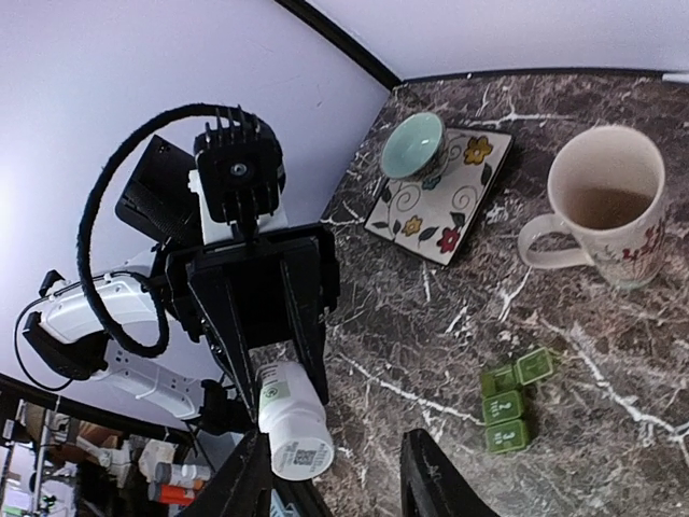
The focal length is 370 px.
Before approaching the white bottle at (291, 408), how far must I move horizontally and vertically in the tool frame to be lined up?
0.018 meters to the left / 0.025 meters down
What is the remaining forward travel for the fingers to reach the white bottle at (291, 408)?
approx. 0.037 meters
